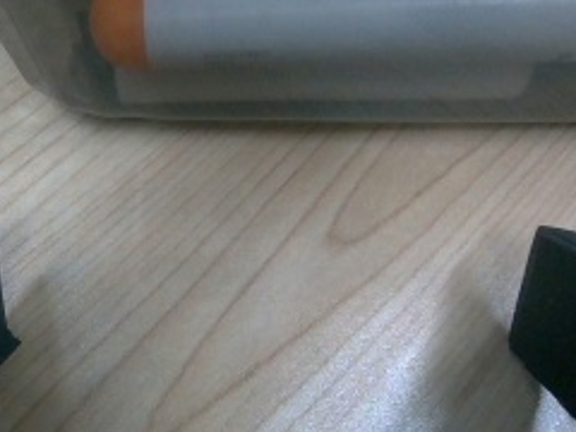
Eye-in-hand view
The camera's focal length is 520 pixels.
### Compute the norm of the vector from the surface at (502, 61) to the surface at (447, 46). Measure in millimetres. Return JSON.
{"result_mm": 12}

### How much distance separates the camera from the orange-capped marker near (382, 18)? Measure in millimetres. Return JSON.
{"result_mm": 92}

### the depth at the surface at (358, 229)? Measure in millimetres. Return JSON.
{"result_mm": 110}

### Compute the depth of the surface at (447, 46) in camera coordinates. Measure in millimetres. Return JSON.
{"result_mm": 97}

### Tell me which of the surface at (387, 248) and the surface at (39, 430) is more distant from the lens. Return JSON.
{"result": "surface at (387, 248)"}

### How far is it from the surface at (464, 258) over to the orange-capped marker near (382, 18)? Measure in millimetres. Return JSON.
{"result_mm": 50}

